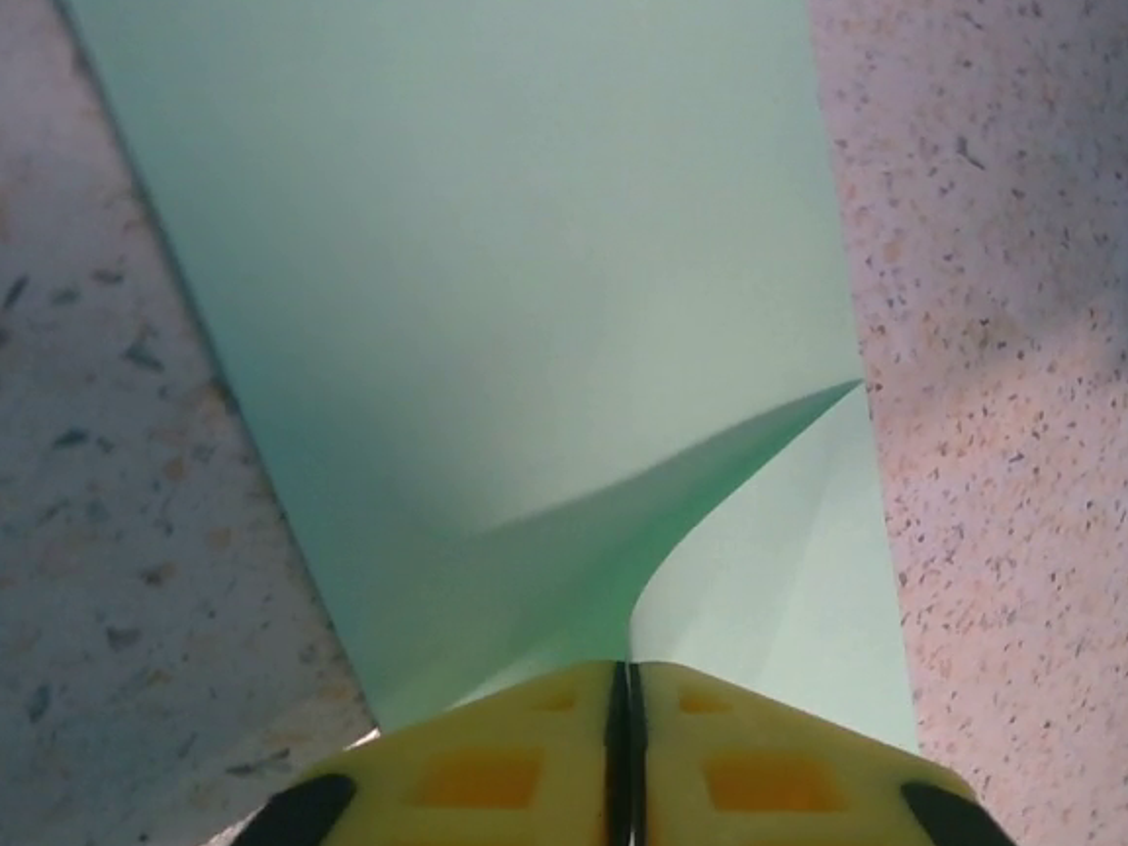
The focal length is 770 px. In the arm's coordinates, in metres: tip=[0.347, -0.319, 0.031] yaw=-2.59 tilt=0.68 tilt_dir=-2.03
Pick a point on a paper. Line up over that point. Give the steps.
Paper: at (496, 210)
Going straight down, the gripper lands at: (552, 640)
Offset right in the picture ≈ -0.008 m
Offset up in the picture ≈ 0.059 m
Picture right, in the arm's axes = (cos(yaw), sin(yaw)) = (cos(-2.59), sin(-2.59)) = (-0.852, -0.524)
Picture up, in the arm's axes = (-sin(yaw), cos(yaw)) = (0.524, -0.852)
Move = offset right × picture right + offset up × picture up = -0.008 × (-0.852, -0.524) + 0.059 × (0.524, -0.852) = (0.038, -0.046) m
New position = tip + move = (0.347, -0.319) + (0.038, -0.046) = (0.385, -0.365) m
Length of the move = √(0.038² + (-0.046)²) = 0.060 m
Lined up to begin with (within 0.02 m)? 0.060 ≥ 0.02, so no
